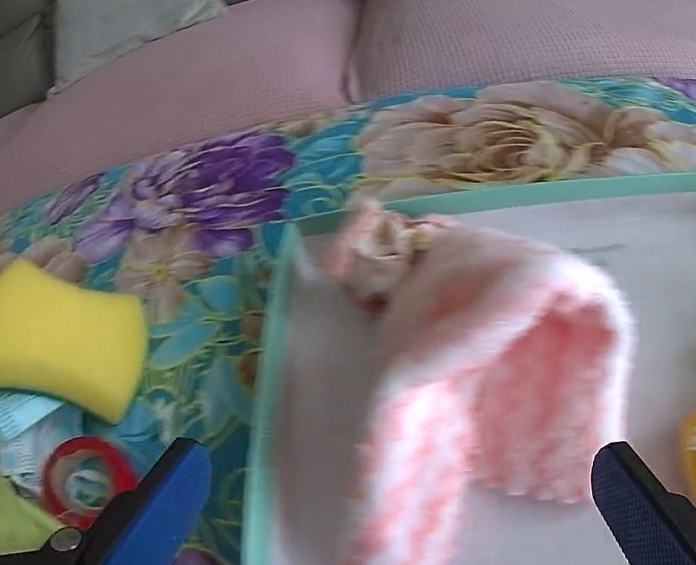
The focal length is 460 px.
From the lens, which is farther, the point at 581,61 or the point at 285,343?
the point at 581,61

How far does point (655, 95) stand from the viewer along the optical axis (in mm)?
292

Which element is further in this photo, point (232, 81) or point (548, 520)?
point (232, 81)

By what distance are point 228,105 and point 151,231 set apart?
0.190 metres

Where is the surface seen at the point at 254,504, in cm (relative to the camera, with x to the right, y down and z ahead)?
(-3.7, 8.2, 15.6)

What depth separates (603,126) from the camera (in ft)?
0.913

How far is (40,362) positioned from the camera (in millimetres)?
189

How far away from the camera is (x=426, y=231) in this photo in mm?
199

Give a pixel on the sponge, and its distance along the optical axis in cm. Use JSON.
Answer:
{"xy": [54, 334], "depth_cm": 20.0}

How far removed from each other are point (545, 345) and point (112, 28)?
0.885 metres

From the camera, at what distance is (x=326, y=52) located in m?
0.517

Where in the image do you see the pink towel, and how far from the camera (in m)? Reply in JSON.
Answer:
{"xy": [494, 379], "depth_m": 0.162}

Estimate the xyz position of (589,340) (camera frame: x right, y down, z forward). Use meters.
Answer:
(0.082, 0.019, 0.141)

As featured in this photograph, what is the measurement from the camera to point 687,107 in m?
0.274

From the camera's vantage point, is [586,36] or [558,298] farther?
[586,36]

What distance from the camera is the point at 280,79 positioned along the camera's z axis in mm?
465

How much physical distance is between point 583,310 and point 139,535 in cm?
14.3

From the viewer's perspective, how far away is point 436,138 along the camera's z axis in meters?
0.308

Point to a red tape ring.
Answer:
(84, 472)

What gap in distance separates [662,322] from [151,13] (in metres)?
0.867

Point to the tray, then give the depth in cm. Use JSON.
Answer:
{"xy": [270, 379], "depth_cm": 19.3}
